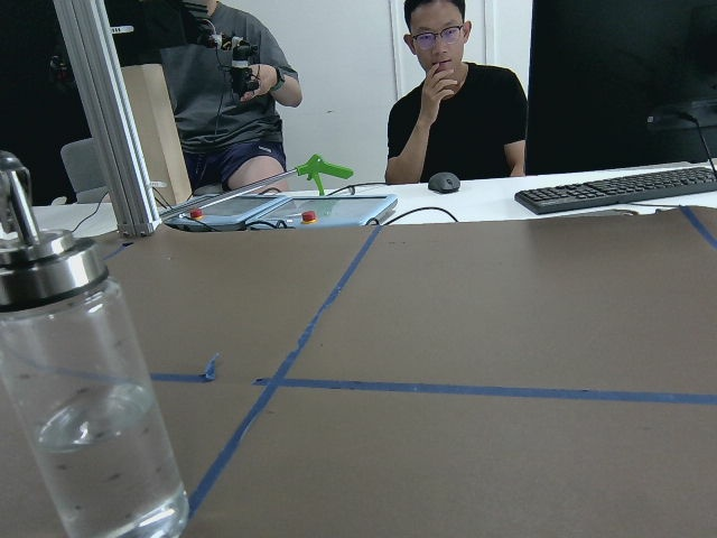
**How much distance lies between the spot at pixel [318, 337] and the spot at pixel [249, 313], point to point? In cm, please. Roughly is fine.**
about 10cm

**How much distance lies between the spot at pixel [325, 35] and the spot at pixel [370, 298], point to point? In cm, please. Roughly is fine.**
about 228cm

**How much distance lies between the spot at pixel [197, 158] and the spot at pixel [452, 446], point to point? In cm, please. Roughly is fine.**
about 171cm

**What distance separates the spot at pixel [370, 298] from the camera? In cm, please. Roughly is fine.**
about 54cm

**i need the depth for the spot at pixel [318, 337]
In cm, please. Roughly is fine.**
about 48cm

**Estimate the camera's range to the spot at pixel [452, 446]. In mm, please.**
about 326mm

